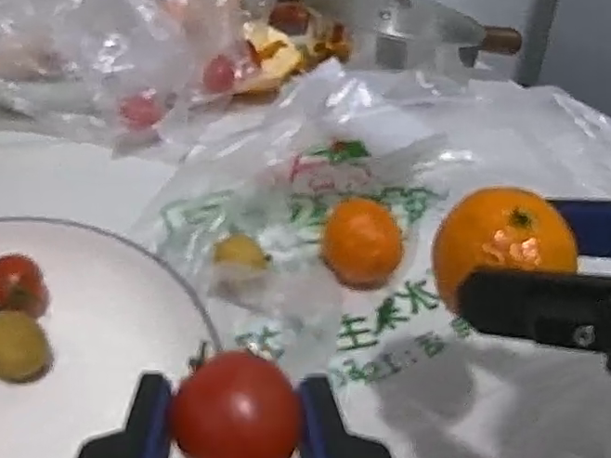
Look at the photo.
The breadth of the orange at (x=359, y=241) is about 3.9 cm.
From the viewpoint of this photo, the orange at (x=359, y=241) is 25.7 cm away.
The yellow-green fruit at (x=13, y=346) appears at a camera distance of 19.5 cm.
A string stretched from the yellow-green fruit at (x=13, y=346) to the white plate at (x=122, y=316) would measure 4.9 cm.
